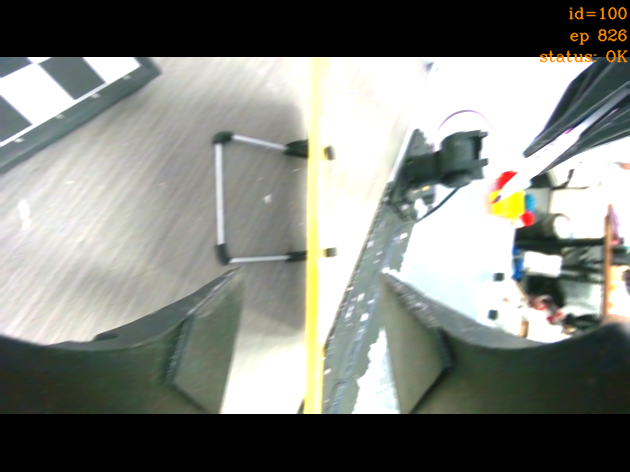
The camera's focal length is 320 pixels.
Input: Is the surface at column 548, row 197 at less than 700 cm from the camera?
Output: yes
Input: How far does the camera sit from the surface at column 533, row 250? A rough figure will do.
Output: It's 317 cm away.
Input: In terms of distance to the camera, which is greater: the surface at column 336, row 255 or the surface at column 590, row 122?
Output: That would be the surface at column 336, row 255.
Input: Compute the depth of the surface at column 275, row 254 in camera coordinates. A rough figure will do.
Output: About 43 cm from the camera.
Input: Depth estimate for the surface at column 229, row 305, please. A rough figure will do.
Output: About 12 cm.
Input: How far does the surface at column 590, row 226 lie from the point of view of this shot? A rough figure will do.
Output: The surface at column 590, row 226 sits about 322 cm away.
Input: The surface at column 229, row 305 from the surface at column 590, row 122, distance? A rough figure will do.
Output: Around 27 cm, point to point.
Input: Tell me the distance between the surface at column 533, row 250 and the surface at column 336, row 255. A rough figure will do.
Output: I get 345 cm.
